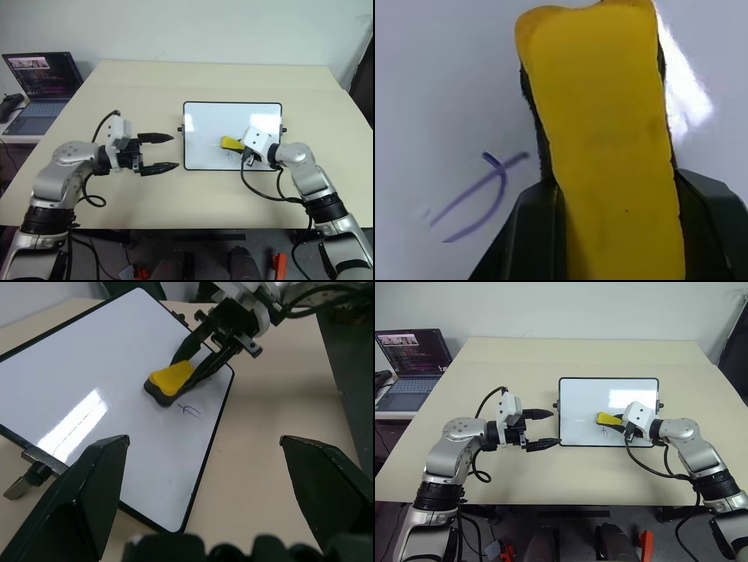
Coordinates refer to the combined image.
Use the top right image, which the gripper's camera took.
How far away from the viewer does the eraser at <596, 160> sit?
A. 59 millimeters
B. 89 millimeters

B

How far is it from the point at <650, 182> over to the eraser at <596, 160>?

11 millimeters

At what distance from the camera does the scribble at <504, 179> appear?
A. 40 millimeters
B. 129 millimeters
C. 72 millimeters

B

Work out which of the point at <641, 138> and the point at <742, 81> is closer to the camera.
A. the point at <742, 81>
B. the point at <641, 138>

B

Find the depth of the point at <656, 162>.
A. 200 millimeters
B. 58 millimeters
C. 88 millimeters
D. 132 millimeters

C

